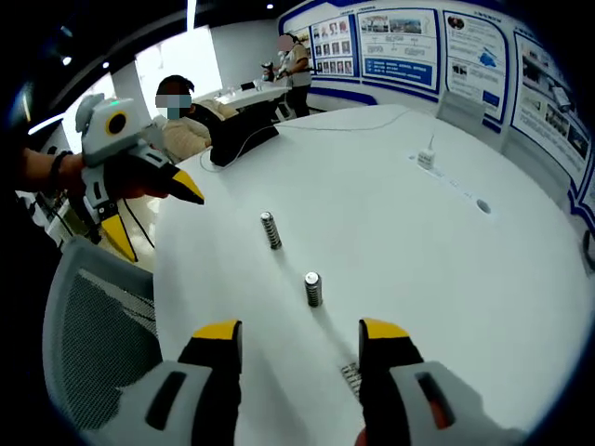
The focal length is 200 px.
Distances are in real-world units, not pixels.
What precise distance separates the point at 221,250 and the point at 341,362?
0.22 m

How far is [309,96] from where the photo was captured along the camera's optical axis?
3.31 metres

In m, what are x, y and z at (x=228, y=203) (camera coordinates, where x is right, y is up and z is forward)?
(-0.138, 0.049, 0.351)

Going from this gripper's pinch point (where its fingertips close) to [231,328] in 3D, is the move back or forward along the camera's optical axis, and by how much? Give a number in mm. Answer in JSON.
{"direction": "back", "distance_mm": 34}

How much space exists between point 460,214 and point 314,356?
13.03 inches

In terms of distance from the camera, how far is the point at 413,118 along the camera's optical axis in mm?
657

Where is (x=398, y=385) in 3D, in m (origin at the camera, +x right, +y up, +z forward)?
(0.033, -0.053, 0.045)

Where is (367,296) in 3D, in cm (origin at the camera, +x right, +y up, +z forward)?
(7.5, -7.6, 20.4)

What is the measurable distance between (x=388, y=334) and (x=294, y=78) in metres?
2.43

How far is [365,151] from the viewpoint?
434 millimetres

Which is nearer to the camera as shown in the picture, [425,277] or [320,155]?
[425,277]

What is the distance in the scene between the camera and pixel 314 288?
0.17 metres

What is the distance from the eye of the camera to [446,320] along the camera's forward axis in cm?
16.3

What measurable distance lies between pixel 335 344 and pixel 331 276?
82 millimetres

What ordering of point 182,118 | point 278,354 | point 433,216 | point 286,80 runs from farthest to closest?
point 286,80 → point 182,118 → point 433,216 → point 278,354

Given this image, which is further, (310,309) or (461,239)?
(461,239)

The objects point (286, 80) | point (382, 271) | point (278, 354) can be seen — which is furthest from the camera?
point (286, 80)

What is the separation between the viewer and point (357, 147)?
1.492 ft

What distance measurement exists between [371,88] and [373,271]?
280.9 centimetres

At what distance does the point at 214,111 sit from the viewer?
0.81m

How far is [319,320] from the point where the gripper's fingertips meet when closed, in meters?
0.08

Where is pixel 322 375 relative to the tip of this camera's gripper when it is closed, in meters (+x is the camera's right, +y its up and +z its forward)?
(0.016, -0.081, 0.026)

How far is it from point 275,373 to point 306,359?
0.04m

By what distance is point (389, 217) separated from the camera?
28.1 centimetres

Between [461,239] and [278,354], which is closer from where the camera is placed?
[278,354]

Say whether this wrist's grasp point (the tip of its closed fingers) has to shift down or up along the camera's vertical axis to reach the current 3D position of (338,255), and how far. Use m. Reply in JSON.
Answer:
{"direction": "up", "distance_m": 0.029}

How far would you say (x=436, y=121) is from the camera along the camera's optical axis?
2.144ft
